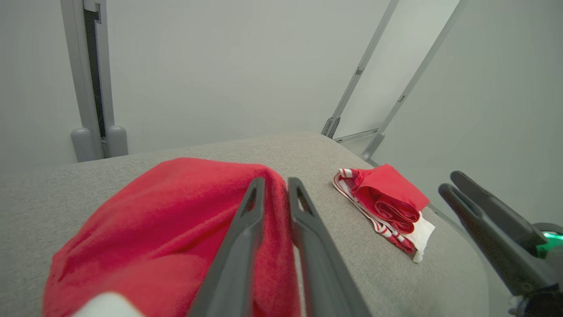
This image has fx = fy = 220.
Operator: camera to the point at (403, 254) distance pls
1) 15 centimetres 2) 31 centimetres 3) 7 centimetres 4) 3 centimetres
Robot: 2)
Operator: For this image, is the camera closer to the point at (411, 100) or not, when compared with the point at (148, 27)?
1) Yes 2) No
Robot: 2)
Operator: what is distance of the point at (378, 219) to the camera
1) 33 centimetres 2) 21 centimetres 3) 52 centimetres
Robot: 1)
Operator: What's the length of the vector from the point at (443, 289) to the point at (351, 100)?
1) 100 centimetres 2) 154 centimetres 3) 237 centimetres 4) 65 centimetres
Robot: 1)
